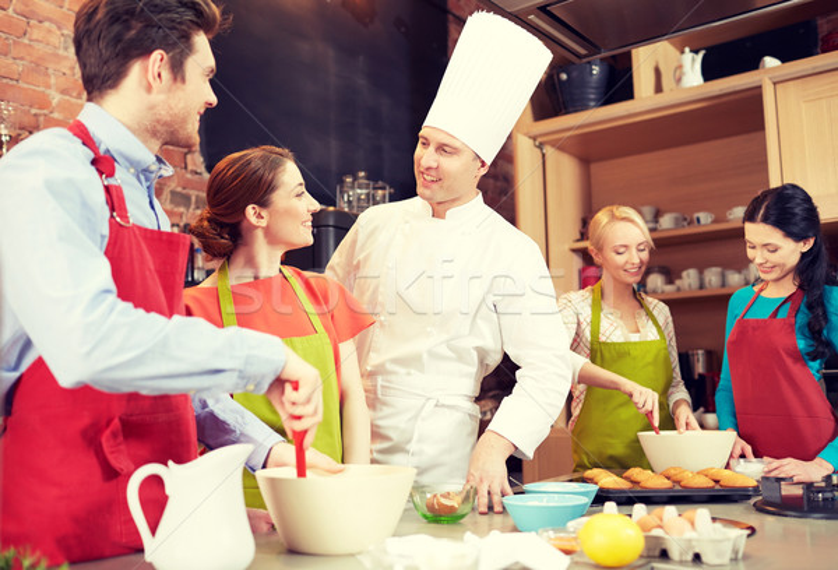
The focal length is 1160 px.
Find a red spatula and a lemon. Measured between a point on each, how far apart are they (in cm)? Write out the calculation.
Red spatula: pixel (299, 443), depth ≈ 155.8 cm
Lemon: pixel (612, 539), depth ≈ 146.3 cm
Gap across the image ≈ 41.7 cm
Depth gap = 155.8 − 146.3 = 9.5 cm
Total distance = √(gap across the image² + depth gap²) = √(41.7² + 9.5²) = 42.8 cm
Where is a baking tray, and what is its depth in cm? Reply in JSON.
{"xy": [666, 492], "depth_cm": 195.9}
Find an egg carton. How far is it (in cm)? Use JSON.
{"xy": [699, 545], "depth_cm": 147.6}
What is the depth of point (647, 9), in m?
2.275
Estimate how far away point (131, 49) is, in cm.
168.0
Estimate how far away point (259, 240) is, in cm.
254.1
